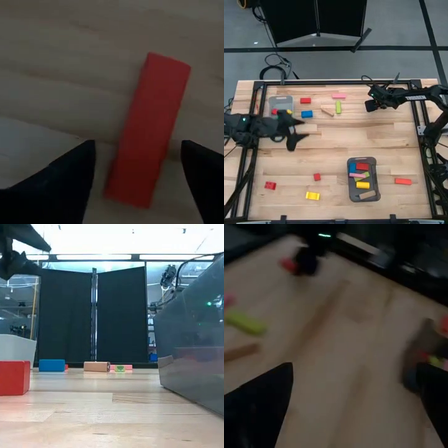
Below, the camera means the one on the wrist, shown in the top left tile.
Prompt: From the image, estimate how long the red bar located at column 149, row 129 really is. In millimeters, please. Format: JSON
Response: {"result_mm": 77}

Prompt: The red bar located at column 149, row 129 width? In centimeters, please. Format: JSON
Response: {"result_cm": 2.4}

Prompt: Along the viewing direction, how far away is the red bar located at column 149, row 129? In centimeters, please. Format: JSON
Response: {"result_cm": 10.3}

